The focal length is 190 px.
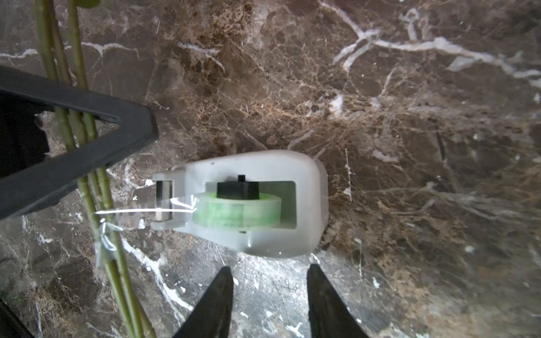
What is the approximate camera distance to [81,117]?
9.9 centimetres

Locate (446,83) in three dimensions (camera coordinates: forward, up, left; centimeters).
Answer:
(11.9, 5.0, -11.2)

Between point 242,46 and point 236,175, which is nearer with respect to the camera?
point 236,175

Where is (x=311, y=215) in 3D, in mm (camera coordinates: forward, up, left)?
(94, -22, -21)

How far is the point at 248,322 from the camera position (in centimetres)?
15.1

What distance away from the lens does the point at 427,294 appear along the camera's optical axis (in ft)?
0.387

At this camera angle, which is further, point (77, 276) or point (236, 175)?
point (77, 276)

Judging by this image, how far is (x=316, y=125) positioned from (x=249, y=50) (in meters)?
0.084

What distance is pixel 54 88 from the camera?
0.087 metres

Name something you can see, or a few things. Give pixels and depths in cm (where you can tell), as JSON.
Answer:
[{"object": "clear strip", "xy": [140, 210]}, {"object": "tape dispenser", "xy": [254, 205], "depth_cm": 9.6}]

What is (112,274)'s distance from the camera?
102mm

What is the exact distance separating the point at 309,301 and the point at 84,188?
0.126 m

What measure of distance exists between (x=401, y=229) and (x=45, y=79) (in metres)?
0.205

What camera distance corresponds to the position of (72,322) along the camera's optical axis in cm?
21.2

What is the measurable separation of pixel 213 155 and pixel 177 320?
142mm

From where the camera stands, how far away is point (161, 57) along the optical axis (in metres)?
0.188

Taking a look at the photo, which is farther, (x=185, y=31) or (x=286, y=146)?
(x=185, y=31)

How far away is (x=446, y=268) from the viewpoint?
0.379ft
